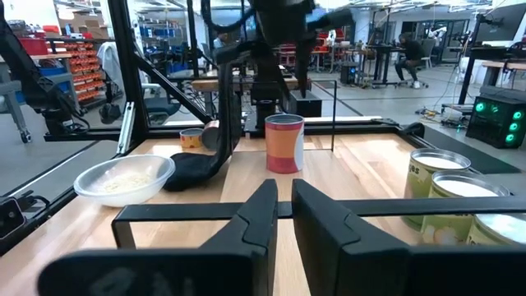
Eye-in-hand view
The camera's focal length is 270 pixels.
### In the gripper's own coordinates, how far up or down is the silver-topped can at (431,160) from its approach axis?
8.4 centimeters down.

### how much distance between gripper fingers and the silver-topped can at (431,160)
32.5 centimeters.

